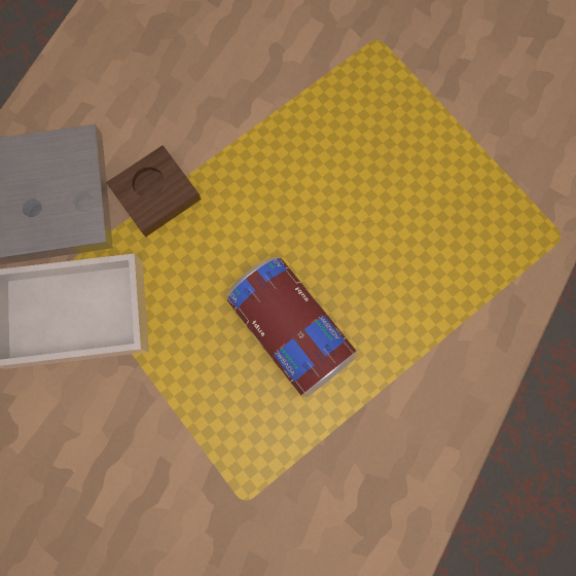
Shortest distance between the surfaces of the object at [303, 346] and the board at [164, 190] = 10.6 centimetres
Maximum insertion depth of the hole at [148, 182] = 0.8 centimetres
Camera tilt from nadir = 12 deg
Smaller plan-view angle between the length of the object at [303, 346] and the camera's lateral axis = 52 deg
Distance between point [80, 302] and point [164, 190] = 14.0 centimetres
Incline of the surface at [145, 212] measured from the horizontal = 0 deg
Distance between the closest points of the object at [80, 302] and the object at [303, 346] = 8.5 centimetres
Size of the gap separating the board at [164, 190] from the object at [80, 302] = 2.6 centimetres
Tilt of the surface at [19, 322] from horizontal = 0 deg
